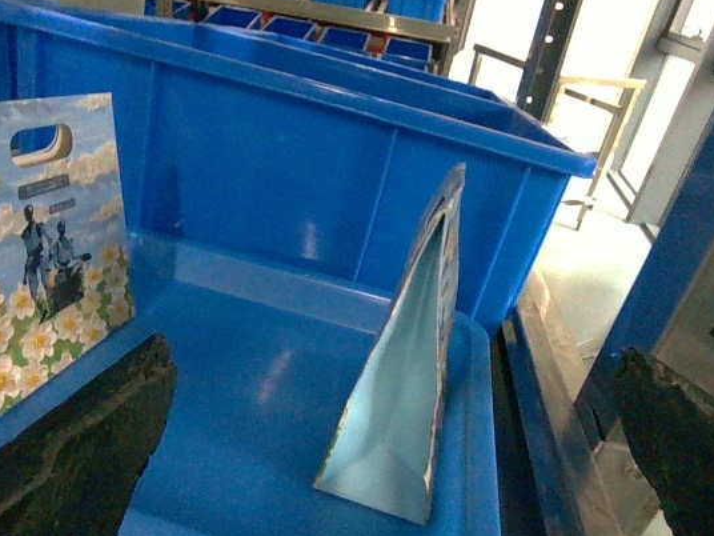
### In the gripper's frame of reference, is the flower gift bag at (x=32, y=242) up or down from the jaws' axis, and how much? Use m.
down: 0.080

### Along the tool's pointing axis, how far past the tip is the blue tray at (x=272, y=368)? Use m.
0.186

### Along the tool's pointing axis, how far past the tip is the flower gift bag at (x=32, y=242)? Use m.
0.168

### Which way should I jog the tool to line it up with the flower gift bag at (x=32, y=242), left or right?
left

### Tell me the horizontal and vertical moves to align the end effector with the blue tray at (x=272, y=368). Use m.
left: 0.061 and down: 0.189

